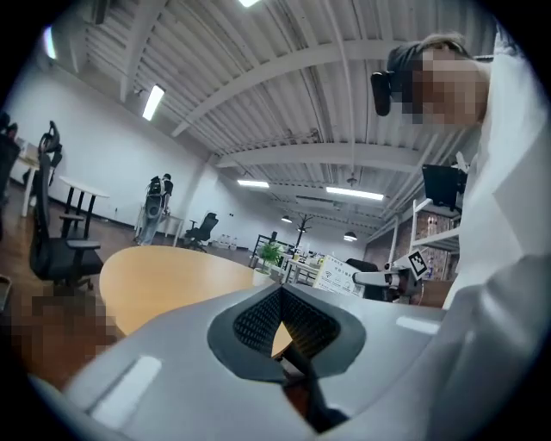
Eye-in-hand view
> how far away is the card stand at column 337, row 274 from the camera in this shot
Roughly 0.25 meters.
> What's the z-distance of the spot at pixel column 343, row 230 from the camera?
Estimated at 4.70 meters.
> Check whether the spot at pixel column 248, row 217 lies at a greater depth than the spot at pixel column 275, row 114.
Yes
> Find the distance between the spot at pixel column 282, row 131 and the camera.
2.24 meters, roughly.
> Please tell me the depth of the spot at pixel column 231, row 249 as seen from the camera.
It's 4.94 meters away.
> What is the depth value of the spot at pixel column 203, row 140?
Roughly 3.27 meters from the viewpoint.
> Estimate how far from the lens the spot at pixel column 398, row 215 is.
It's 3.02 meters away.
